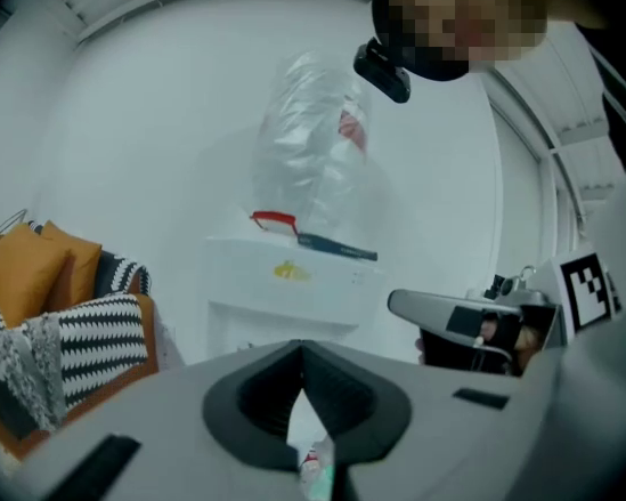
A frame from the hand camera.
closest between the spot at pixel column 338, row 368 and the spot at pixel column 316, row 258: the spot at pixel column 338, row 368
depth at the spot at pixel column 258, row 378: 6.4 centimetres
the spot at pixel column 246, row 377 camera depth: 6.0 centimetres
foreground pick, the spot at pixel column 167, row 120 vs the spot at pixel column 266, row 368: the spot at pixel column 266, row 368
straight-line distance the spot at pixel column 258, row 378 to the spot at pixel column 316, row 258: 20.9 centimetres
distance from camera to the spot at pixel column 301, row 381: 9.7 centimetres
